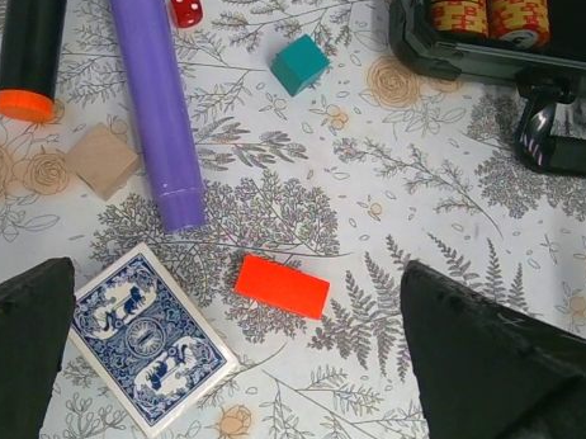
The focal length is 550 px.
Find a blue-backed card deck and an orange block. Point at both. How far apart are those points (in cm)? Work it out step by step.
Blue-backed card deck: at (157, 354), depth ~ 30.5 cm
Orange block: at (273, 284), depth ~ 32.5 cm
Difference across the image ~ 7.5 cm
Depth difference = 32.5 - 30.5 = 2.0 cm
Total distance = sqrt(difference across the image**2 + depth difference**2) = sqrt(7.5**2 + 2.0**2) = 7.8 cm
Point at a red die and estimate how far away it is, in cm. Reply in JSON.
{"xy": [188, 12], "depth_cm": 35.1}
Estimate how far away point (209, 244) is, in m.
0.341
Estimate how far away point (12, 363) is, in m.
0.108
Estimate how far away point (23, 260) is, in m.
0.322
